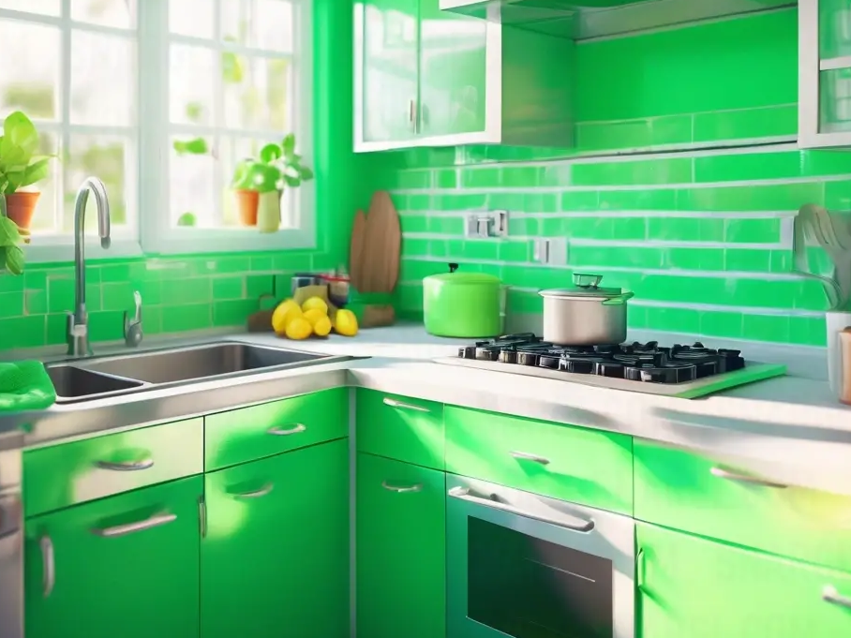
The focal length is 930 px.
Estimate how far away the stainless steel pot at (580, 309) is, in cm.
230.1
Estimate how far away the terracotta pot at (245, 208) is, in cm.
304.3
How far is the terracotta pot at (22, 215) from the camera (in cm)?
231.6
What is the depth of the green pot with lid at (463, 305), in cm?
277.1
